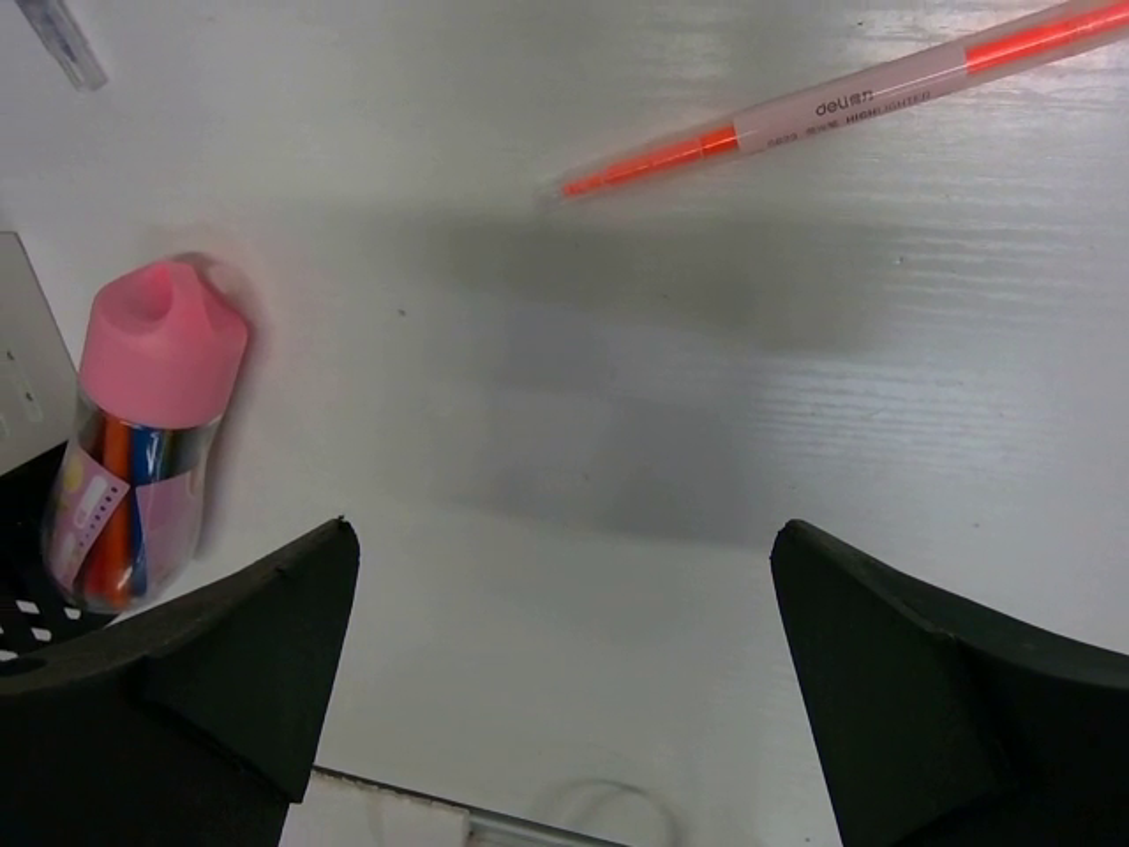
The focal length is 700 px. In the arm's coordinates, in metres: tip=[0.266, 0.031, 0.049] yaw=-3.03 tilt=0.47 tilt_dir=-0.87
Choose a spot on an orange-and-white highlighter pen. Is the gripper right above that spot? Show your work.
Orange-and-white highlighter pen: at (1055, 34)
Where the gripper would land: (627, 406)
Error right in the picture ≈ 0.086 m
Error up in the picture ≈ 0.096 m
Picture right, in the arm's axes = (cos(yaw), sin(yaw)) = (cos(-3.03), sin(-3.03)) = (-0.994, -0.111)
Picture up, in the arm's axes = (-sin(yaw), cos(yaw)) = (0.111, -0.994)
Move = error right * picture right + error up * picture up = 0.086 * (-0.994, -0.111) + 0.096 * (0.111, -0.994) = (-0.075, -0.105) m
Goal = tip + move = (0.266, 0.031) + (-0.075, -0.105) = (0.191, -0.074) m
Length of the move = sqrt((-0.075)^2 + (-0.105)^2) = 0.129 m
Lined up (within 0.02 m)? 0.129 >= 0.02, so no
